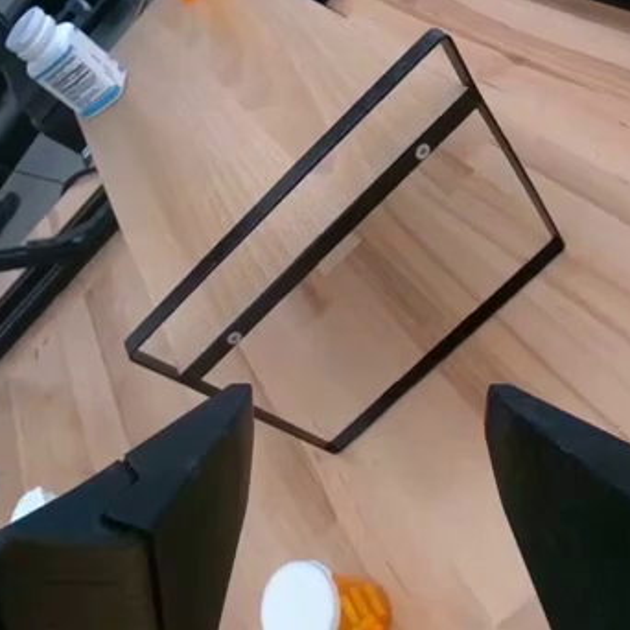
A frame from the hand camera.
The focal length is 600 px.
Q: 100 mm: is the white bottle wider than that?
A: no
